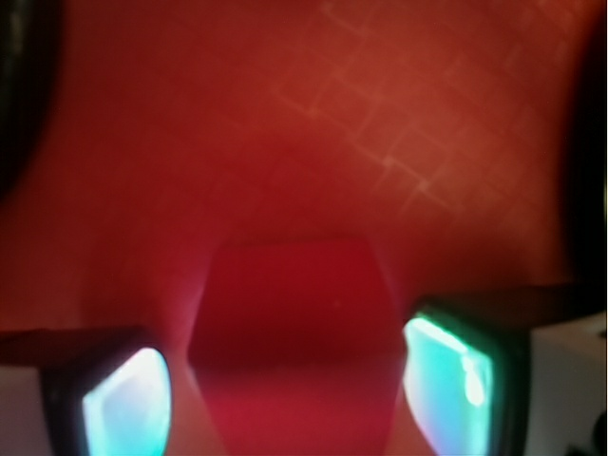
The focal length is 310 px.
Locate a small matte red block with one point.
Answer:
(293, 304)

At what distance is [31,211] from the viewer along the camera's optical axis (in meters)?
0.07

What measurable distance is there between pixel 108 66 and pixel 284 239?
5.1 centimetres

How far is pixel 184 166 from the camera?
0.07 metres

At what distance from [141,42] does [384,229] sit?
0.06 metres

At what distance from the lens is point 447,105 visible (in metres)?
0.06

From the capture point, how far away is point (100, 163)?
0.213 ft

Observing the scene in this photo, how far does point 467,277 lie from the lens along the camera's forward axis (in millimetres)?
70

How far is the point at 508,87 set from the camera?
0.06 meters

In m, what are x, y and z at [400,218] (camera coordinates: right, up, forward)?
(0.024, 0.003, 0.067)

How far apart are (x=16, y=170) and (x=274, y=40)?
62 mm

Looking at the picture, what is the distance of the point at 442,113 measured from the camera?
0.06m

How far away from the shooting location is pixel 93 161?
65 millimetres

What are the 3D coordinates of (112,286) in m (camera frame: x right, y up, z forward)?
(-0.040, -0.012, 0.070)
